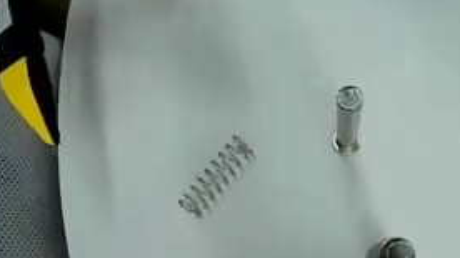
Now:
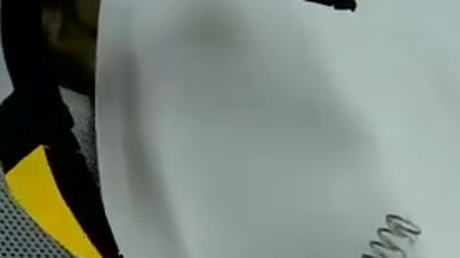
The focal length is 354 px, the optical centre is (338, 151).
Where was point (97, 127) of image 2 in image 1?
[63, 63]
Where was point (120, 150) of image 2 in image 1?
[78, 80]
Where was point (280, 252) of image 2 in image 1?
[170, 156]
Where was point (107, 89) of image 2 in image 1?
[75, 34]
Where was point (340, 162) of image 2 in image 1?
[222, 97]
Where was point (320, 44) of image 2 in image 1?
[230, 12]
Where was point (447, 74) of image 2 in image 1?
[317, 41]
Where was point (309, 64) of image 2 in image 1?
[218, 26]
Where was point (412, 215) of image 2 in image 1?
[263, 139]
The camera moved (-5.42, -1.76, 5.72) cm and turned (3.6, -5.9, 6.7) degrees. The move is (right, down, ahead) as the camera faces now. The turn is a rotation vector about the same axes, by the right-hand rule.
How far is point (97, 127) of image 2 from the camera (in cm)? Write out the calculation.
Match in image 1: (63, 63)
Lens distortion: too large to triangulate
Depth ≈ 19.2 cm
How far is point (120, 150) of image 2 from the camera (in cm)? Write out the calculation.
Match in image 1: (78, 80)
Lens distortion: too large to triangulate
Depth ≈ 18.2 cm
